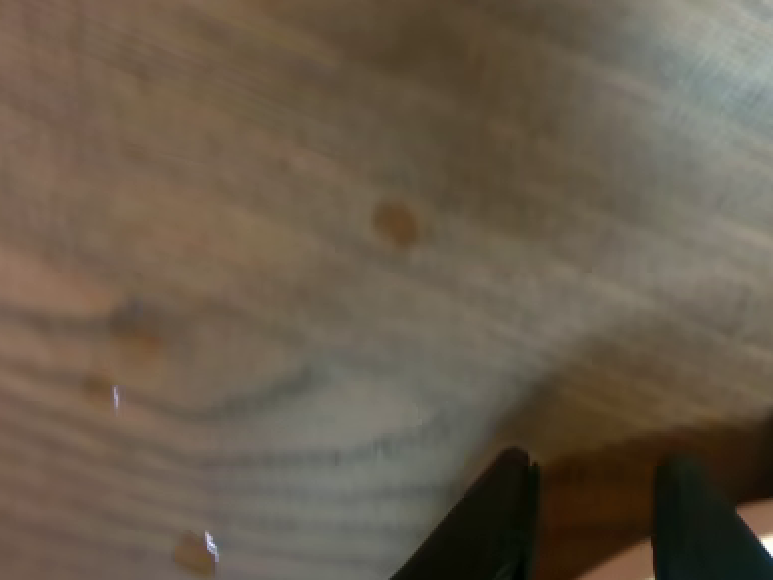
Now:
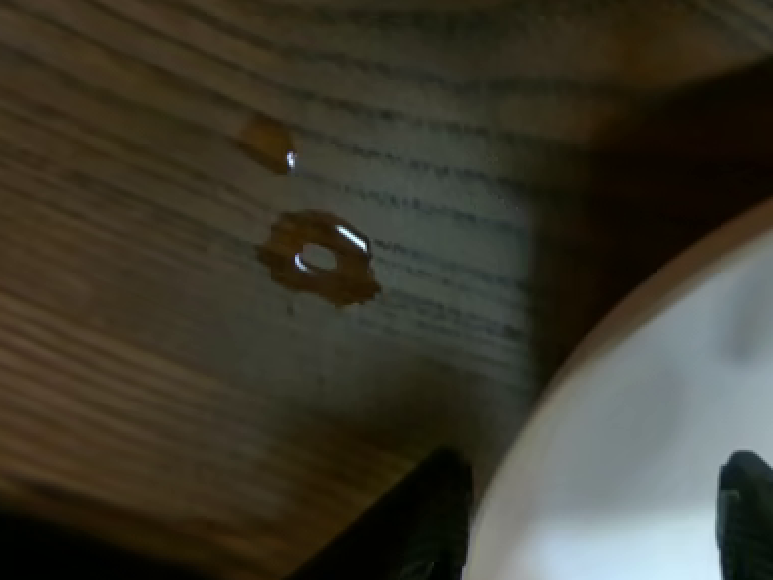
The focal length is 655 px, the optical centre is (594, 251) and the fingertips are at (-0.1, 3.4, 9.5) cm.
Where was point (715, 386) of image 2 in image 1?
out of view
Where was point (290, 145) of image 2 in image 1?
[213, 555]
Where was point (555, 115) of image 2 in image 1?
[421, 509]
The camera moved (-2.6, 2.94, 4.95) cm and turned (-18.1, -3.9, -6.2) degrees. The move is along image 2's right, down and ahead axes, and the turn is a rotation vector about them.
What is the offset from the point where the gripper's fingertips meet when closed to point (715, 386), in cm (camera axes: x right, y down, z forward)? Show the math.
Match in image 1: out of view, so can't triangulate
Depth ~ 11.6 cm
Right of the camera = (x - centre x) * depth / focal length = (715 - 594) * 11.6 / 655 = 2.1 cm
Down from the camera = (y - centre y) * depth / focal length = (386 - 251) * 11.6 / 655 = 2.4 cm
Offset = (right, down, depth) - fingertips = (2.1, 2.4, 11.6) - (-0.1, 3.4, 9.5) = (2.2, -1.0, 2.1) cm
Is that point where the fingertips would close? no
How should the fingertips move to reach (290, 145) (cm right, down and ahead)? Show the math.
Match in image 1: (213, 555)
Lens distortion: small
With the camera's turn undone = (213, 555) rotated by (18.1, 3.9, 6.2) degrees = (280, 289)
Parallax in y = 289 - 145 = 144 px
Pixels from centre = 289 - 251 = 38 px
Depth = (focal length * move down - pixels from centre * move ahead) / parallax = (655 * 2.94 - 38 * 4.95) / 144 = (1925.7 - 188.1) / 144 = 1737.6 / 144 = 12.1 cm
Right of the camera = (x - centre x) * depth / focal length = (290 - 594) * 12.1 / 655 = -5.6 cm
Down from the camera = (y - centre y) * depth / focal length = (145 - 251) * 12.1 / 655 = -2.0 cm
Offset = (right, down, depth) - fingertips = (-5.6, -2.0, 12.1) - (-0.1, 3.4, 9.5) = (-5.5, -5.4, 2.6) cm
Is that point where the fingertips would close? no
